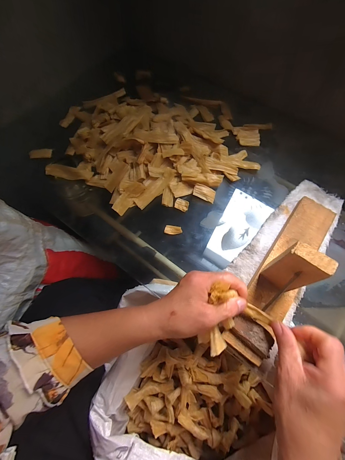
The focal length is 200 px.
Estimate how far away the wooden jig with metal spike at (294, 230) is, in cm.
27.3
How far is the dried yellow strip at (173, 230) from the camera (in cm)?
35.5
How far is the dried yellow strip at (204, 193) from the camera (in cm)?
38.0
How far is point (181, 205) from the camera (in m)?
0.372
